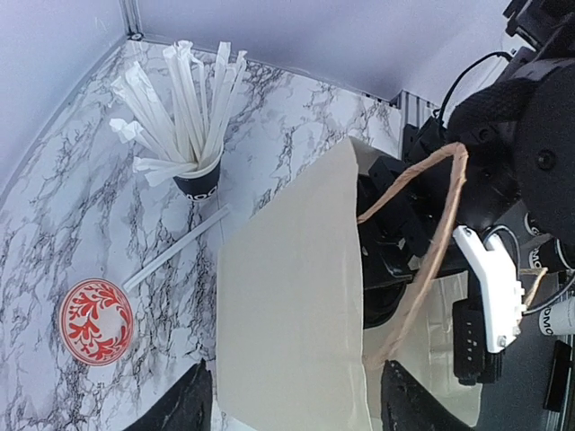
the cup at (199, 184) from gripper fingertips - 0.35m
